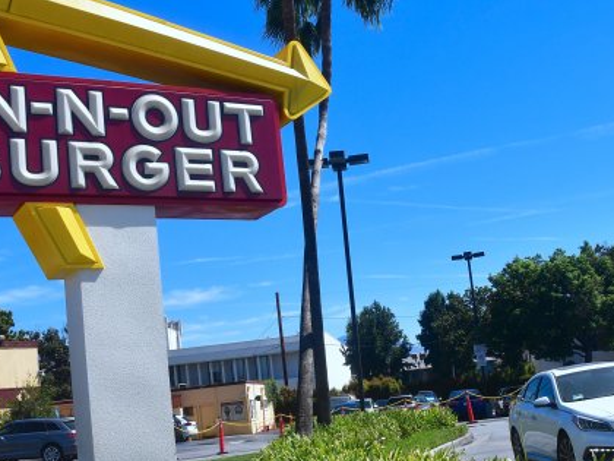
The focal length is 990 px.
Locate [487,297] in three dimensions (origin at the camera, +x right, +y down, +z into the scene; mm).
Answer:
(11757, 4394, 64038)

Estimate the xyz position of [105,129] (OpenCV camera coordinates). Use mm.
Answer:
(-2441, -1235, 12341)

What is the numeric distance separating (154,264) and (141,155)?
1.36m

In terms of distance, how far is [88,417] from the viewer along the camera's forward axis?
11.8 m

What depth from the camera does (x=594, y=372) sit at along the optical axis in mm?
13508

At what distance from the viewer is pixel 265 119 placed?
13.6 m

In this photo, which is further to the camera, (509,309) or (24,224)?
(509,309)

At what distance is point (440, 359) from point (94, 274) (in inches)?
2638

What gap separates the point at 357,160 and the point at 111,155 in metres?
18.7

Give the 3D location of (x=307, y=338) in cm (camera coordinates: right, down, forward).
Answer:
(3, 245, 2264)

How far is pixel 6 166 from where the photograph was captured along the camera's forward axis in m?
11.6

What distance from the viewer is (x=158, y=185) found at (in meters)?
12.6

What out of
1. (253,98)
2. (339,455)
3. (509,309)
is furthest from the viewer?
(509,309)

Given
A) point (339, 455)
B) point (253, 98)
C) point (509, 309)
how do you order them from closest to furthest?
point (339, 455) → point (253, 98) → point (509, 309)

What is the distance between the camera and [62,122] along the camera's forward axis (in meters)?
12.0

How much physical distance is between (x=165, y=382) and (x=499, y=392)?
1651 inches

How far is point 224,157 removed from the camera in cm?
1318

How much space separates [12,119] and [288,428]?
36.4 ft

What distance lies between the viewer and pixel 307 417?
21676 mm

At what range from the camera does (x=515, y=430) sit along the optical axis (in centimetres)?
1467

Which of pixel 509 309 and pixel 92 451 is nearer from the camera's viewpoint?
pixel 92 451

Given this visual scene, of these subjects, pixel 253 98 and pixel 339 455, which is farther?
pixel 253 98

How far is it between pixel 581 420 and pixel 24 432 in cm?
2599
